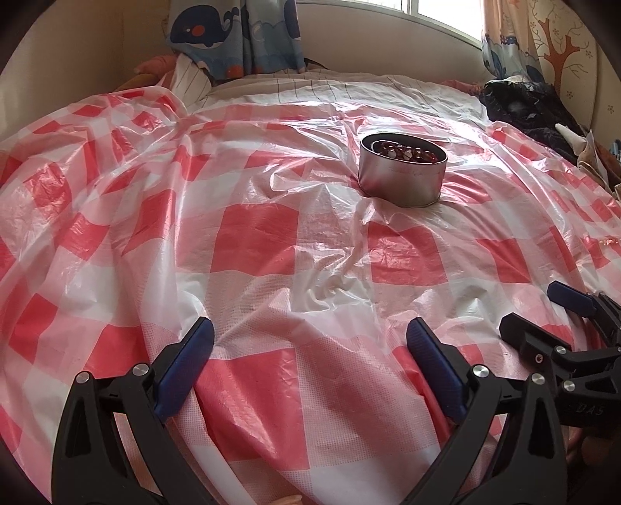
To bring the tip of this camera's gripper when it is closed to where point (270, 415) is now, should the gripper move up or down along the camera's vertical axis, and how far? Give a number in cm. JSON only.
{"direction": "down", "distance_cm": 3.2}

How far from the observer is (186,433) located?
6.5 cm

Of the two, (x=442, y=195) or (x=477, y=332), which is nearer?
(x=477, y=332)

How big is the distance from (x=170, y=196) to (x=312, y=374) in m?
0.163

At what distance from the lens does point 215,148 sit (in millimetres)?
250

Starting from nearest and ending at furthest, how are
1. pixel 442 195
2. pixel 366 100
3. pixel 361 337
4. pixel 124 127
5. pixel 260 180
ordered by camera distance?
pixel 361 337 → pixel 260 180 → pixel 442 195 → pixel 124 127 → pixel 366 100

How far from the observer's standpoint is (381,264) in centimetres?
15.8

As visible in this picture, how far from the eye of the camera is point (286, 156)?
230 mm

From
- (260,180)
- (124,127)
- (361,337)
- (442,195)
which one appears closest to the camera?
(361,337)

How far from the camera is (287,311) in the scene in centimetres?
12.1

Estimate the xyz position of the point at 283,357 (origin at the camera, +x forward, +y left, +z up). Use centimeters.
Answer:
(10.0, 1.1, -4.7)

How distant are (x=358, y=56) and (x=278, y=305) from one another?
1173 mm

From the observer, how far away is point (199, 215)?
169 mm

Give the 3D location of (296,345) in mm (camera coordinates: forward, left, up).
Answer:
(104, 5, -42)

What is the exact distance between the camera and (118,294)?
129 mm

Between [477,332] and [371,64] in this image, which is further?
[371,64]

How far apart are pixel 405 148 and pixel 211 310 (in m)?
0.254

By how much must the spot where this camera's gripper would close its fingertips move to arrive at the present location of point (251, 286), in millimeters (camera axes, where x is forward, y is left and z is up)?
(6, 33, 16)

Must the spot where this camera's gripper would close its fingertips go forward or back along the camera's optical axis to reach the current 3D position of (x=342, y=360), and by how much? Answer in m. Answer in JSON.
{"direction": "back", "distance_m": 0.035}

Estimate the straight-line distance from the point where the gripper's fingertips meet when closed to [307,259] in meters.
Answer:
0.037

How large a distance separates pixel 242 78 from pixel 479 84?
1.227 meters

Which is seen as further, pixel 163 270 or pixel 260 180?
pixel 260 180

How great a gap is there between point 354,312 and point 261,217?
93 mm

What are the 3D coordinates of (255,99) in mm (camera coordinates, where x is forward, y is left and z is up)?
(578, 150, 445)

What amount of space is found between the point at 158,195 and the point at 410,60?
1264mm

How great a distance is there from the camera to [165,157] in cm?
25.4

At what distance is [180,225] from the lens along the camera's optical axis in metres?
0.161
